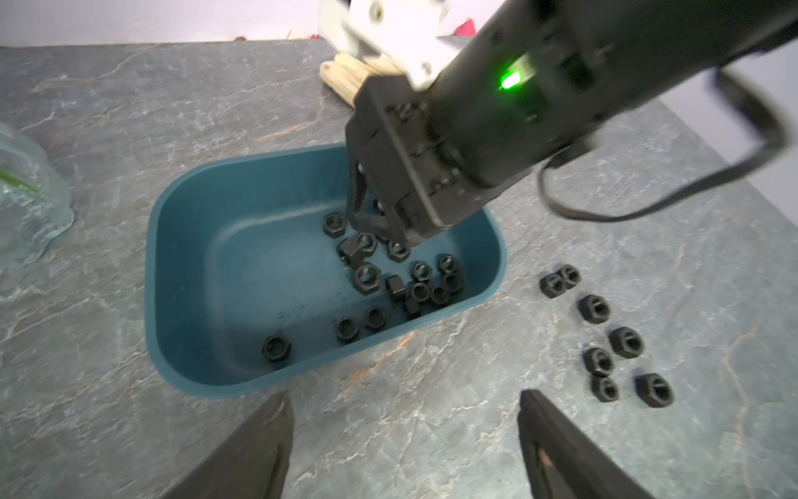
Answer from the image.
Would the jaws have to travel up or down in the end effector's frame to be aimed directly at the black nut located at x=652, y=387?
Shift down.
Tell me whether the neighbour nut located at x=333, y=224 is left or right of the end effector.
The neighbour nut located at x=333, y=224? left.
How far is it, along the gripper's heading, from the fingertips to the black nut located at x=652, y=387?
It's 10 centimeters.
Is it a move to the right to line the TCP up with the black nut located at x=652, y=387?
yes
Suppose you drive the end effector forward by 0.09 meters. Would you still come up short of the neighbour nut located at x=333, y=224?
yes
